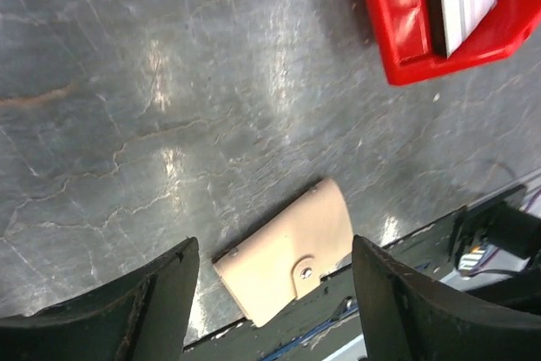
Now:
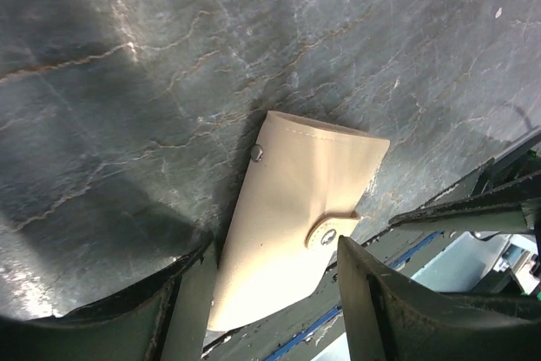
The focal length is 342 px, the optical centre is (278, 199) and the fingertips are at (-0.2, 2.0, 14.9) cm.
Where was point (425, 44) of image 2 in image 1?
[378, 118]
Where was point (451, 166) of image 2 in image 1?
[423, 208]
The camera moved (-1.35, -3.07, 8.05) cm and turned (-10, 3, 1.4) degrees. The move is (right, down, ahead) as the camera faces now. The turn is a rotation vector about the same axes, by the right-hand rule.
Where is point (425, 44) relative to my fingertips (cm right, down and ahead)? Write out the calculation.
In image 1: (378, 118)
Lens distortion: small
Without the rotation = (378, 118) rotated by (10, -3, -1.4) degrees = (361, 51)
Parallax in x = 361 - 425 = -64 px
Pixels from centre = 361 - 278 = 83 px
Depth = (focal length * move right - pixels from centre * move ahead) / parallax = (342 * (-1.35) - 83 * 8.05) / (-64) = (-461.7 - 668.15) / (-64) = -1129.85 / (-64) = 17.7 cm
Right of the camera = (x - centre x) * depth / focal length = (425 - 278) * 17.7 / 342 = 7.6 cm
Down from the camera = (y - centre y) * depth / focal length = (44 - 199) * 17.7 / 342 = -8.0 cm
From the fingertips = (right, down, depth) - fingertips = (7.6, -8.0, 17.7) - (-0.2, 2.0, 14.9) = (7.8, -10.0, 2.8) cm
Would closing now pinch that exact spot? no
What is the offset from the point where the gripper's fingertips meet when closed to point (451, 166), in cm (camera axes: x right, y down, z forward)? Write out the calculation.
In image 1: (423, 208)
Lens distortion: small
Without the rotation = (423, 208) rotated by (10, -3, -1.4) degrees = (403, 145)
Parallax in x = 403 - 451 = -48 px
Pixels from centre = 403 - 278 = 125 px
Depth = (focal length * move right - pixels from centre * move ahead) / parallax = (342 * (-1.35) - 125 * 8.05) / (-48) = (-461.7 - 1006.25) / (-48) = -1467.95 / (-48) = 30.6 cm
Right of the camera: about 15.7 cm
Down from the camera: about -3.0 cm
From the fingertips = (right, down, depth) - fingertips = (15.7, -3.0, 30.6) - (-0.2, 2.0, 14.9) = (15.9, -5.0, 15.7) cm
Would closing now pinch that exact spot? no
